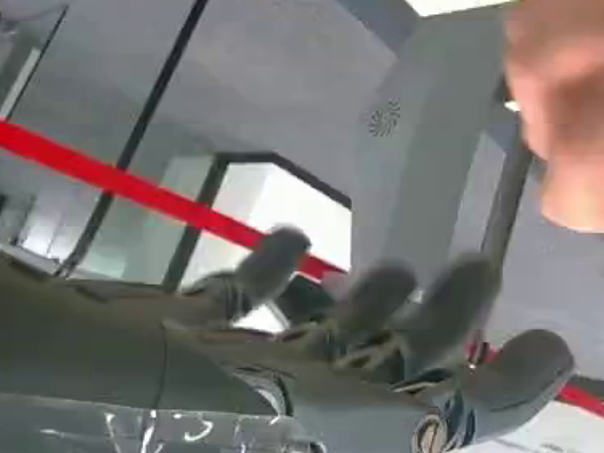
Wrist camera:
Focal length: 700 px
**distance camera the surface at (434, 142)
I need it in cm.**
Around 149.4 cm.

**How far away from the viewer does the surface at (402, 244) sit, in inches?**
The camera is 56.1 in from the surface at (402, 244).

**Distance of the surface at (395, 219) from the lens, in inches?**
Depth: 56.1 in.

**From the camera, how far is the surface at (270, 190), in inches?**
Depth: 149.4 in.

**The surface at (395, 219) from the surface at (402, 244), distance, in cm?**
About 5.5 cm apart.

